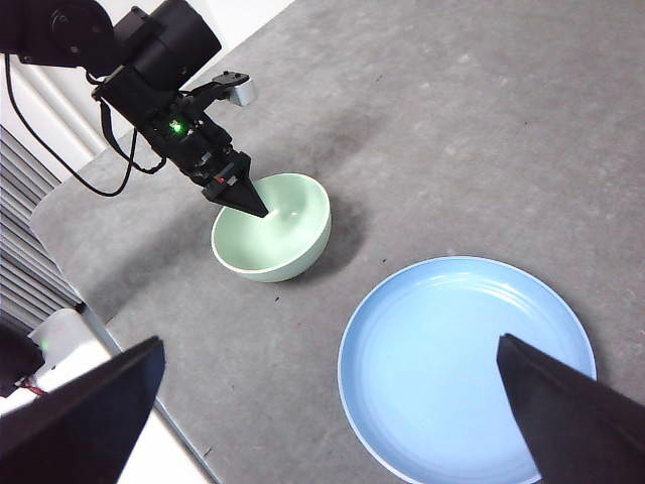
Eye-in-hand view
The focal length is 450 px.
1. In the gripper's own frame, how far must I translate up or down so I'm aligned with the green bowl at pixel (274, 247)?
Down 12.7 centimetres
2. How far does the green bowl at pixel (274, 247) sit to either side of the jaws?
Left 6.5 centimetres
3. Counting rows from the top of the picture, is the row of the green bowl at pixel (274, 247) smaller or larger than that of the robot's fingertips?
Smaller
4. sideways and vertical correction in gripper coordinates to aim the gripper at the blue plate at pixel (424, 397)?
Right 7.8 centimetres / down 18.6 centimetres
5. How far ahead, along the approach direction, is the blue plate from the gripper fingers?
20.1 centimetres
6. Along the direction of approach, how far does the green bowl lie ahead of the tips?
38.7 centimetres
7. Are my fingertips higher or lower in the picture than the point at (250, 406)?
Higher
